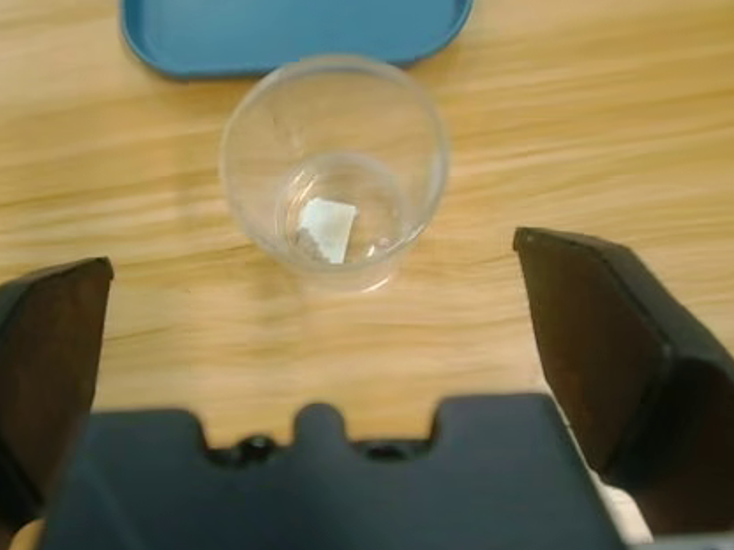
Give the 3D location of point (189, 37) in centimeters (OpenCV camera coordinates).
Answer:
(-9.0, -12.1, 26.5)

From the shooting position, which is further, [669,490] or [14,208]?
[14,208]

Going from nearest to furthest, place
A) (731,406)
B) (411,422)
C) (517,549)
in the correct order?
(517,549) < (731,406) < (411,422)

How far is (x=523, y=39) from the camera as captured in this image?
0.868 ft

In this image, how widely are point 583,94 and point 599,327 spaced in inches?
7.87

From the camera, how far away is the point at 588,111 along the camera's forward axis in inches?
10.17

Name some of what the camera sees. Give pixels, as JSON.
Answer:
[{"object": "clear glass", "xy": [334, 170]}]

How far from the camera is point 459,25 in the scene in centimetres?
25.4

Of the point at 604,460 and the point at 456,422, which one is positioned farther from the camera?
the point at 604,460

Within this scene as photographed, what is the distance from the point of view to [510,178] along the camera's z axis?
0.25 meters

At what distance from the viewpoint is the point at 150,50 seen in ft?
0.86

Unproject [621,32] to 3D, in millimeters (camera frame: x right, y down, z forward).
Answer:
(119, -114, 264)

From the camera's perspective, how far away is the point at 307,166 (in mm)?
253

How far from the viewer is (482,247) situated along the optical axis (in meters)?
0.25

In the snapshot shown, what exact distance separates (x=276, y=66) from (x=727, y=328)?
238mm

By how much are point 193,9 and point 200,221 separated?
0.11m

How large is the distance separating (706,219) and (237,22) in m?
0.24

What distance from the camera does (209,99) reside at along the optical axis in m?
0.26
